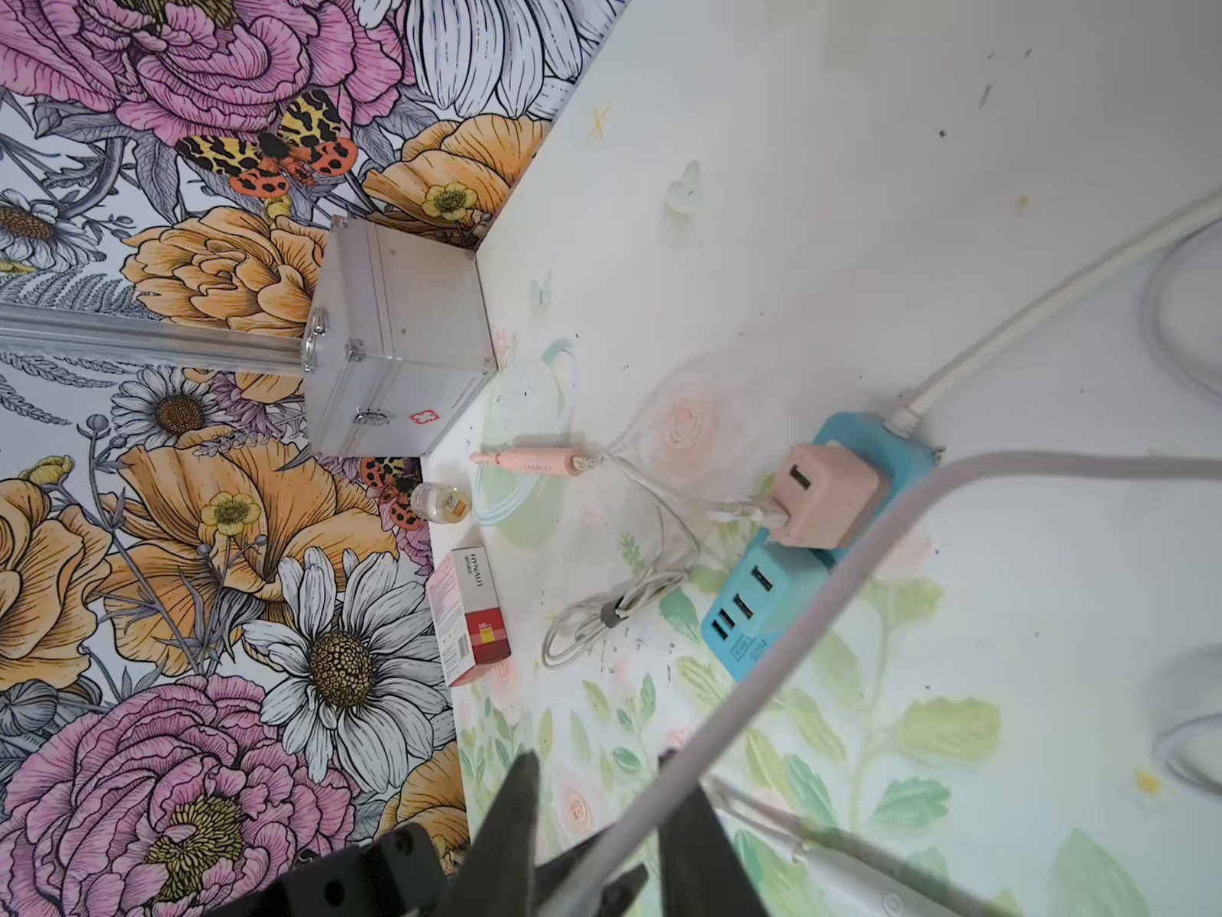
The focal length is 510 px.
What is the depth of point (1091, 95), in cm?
20.8
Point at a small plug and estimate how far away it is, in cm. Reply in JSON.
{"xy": [833, 488], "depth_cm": 22.0}
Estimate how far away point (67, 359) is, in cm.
64.9
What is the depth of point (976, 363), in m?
0.24
